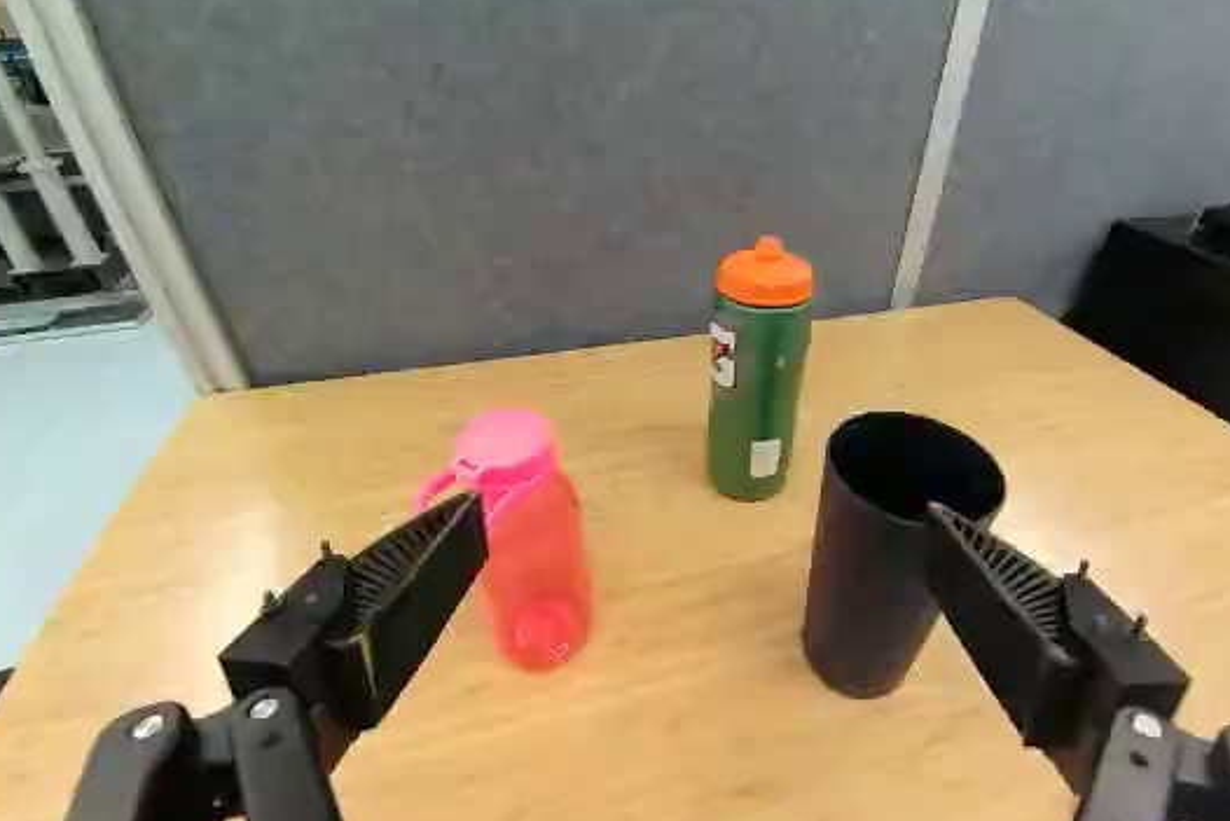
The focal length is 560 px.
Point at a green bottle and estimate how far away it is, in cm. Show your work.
Pixel: (758, 389)
Opposite edges: (710, 364), (804, 372)
Size in pixels = sqrt((804 - 710)^2 + (372 - 364)^2) = 94 px
Actual size: about 7.1 cm
Distance = focal length * actual size / size in pixels = 560 * 7.1 / 94 = 42.3 cm
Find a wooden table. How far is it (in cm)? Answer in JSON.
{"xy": [637, 784], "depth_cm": 30.9}
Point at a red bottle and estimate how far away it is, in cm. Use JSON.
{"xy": [543, 562], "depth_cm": 31.7}
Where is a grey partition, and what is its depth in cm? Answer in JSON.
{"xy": [494, 106], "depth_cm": 55.0}
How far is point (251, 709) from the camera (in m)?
0.099
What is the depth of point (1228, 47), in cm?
76.1
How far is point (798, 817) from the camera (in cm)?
29.8
